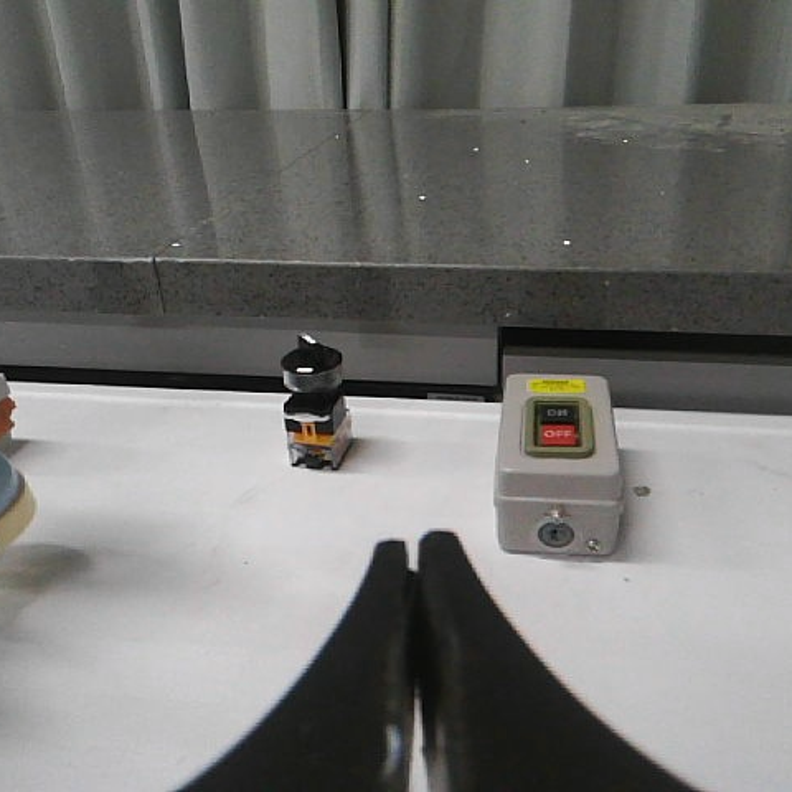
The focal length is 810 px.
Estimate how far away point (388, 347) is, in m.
0.539
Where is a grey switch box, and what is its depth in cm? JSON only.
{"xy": [558, 479], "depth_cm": 37.1}
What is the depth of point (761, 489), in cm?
43.6
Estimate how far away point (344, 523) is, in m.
0.425
